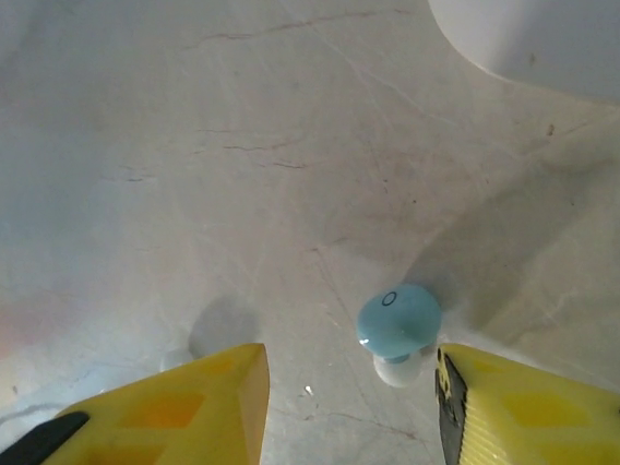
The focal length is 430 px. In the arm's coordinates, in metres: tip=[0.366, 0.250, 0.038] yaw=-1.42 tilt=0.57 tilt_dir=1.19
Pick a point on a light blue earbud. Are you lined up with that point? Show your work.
Light blue earbud: at (398, 323)
Going straight down, the gripper lands at: (372, 344)
Offset right in the picture ≈ 0.006 m
Offset up in the picture ≈ 0.006 m
Picture right, in the arm's axes = (cos(yaw), sin(yaw)) = (cos(-1.42), sin(-1.42)) = (0.150, -0.989)
Picture up, in the arm's axes = (-sin(yaw), cos(yaw)) = (0.989, 0.150)
Move = offset right · picture right + offset up · picture up = 0.006 · (0.150, -0.989) + 0.006 · (0.989, 0.150) = (0.007, -0.005) m
Target = tip + move = (0.366, 0.250) + (0.007, -0.005) = (0.373, 0.245) m
Distance to move = √(0.007² + (-0.005)²) = 0.009 m
Lined up (within 0.02 m)? 0.009 < 0.02, so yes
